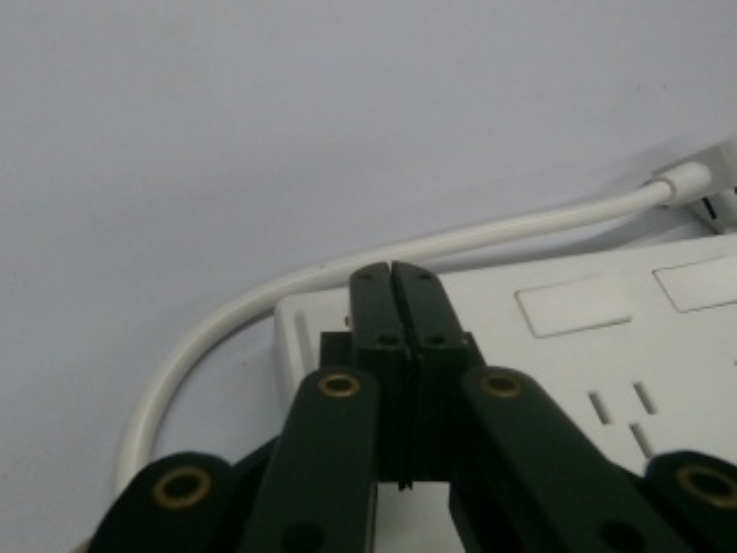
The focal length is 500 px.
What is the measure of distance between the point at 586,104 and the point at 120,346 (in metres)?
0.21

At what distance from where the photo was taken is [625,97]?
9.21 inches

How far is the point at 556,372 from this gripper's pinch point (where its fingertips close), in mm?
47

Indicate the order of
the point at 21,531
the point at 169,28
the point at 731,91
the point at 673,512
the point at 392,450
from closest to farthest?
the point at 673,512 < the point at 392,450 < the point at 21,531 < the point at 169,28 < the point at 731,91

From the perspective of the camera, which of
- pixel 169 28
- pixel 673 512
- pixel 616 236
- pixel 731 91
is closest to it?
pixel 673 512

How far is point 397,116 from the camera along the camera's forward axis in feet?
0.67

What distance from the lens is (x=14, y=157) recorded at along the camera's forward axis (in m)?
0.16

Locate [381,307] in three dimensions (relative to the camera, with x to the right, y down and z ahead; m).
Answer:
(0.002, 0.005, 0.089)

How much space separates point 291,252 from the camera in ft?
0.53

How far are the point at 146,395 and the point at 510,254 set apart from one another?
0.12 m

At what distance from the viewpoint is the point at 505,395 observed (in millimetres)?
72

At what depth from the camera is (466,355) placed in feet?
0.26

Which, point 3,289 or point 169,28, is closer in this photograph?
point 3,289

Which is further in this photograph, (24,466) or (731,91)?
(731,91)

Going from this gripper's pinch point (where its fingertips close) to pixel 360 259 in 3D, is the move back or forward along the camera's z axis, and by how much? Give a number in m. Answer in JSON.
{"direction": "forward", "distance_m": 0.041}

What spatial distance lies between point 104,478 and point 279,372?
49mm

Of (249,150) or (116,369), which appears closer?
(116,369)

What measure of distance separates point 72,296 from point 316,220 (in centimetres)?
7.9

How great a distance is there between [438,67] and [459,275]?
130 mm

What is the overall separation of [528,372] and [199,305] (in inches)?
3.66

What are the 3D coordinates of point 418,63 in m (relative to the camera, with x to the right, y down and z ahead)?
(0.022, -0.096, 0.225)

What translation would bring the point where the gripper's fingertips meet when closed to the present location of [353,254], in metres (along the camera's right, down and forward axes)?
(-0.008, -0.014, 0.043)

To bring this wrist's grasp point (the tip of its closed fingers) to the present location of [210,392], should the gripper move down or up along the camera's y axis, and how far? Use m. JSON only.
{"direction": "down", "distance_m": 0.024}

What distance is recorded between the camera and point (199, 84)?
0.645 feet

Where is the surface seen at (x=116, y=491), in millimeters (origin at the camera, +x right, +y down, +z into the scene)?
(-60, 52, 115)

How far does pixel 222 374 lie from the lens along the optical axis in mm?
136

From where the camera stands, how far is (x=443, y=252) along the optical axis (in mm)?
158
